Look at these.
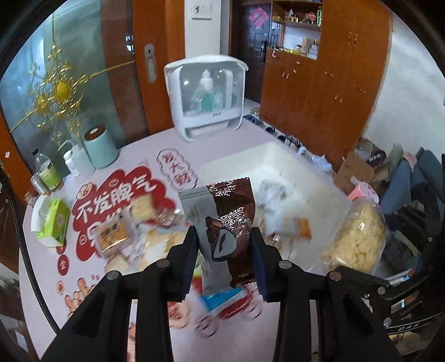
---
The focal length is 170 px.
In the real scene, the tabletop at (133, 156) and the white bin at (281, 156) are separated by 50.2 centimeters, point to point.
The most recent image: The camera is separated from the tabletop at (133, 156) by 56.2 centimeters.
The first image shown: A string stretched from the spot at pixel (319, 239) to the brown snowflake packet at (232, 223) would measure 35.6 centimeters.
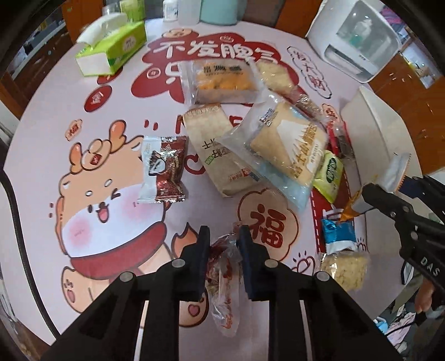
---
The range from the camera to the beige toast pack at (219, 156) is 18.9 centimeters.
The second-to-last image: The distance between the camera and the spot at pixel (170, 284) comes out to 6.7 centimeters.
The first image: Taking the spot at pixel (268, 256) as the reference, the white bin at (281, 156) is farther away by 37.8 centimeters.
